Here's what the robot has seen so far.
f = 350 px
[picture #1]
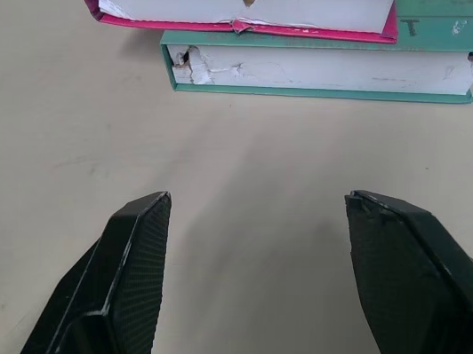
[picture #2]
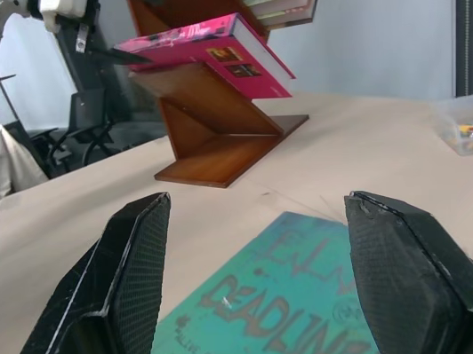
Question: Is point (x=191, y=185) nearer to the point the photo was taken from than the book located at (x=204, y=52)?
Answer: No

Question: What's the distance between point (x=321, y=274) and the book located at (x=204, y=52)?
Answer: Best guess: 328 millimeters.

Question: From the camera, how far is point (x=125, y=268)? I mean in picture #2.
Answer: 66 millimeters from the camera.

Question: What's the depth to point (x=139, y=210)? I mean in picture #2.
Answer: About 84 millimeters from the camera.

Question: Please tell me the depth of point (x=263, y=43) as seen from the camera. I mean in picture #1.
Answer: 166 millimeters from the camera.

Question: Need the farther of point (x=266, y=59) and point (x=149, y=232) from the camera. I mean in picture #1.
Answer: That would be point (x=266, y=59).

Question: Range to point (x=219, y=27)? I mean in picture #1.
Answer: 171 millimeters, roughly.

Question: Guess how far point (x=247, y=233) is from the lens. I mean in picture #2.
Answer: Approximately 408 millimeters.

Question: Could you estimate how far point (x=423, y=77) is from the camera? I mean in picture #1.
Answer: The camera is 183 millimeters from point (x=423, y=77).

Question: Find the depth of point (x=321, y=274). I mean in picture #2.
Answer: The depth is 276 millimeters.

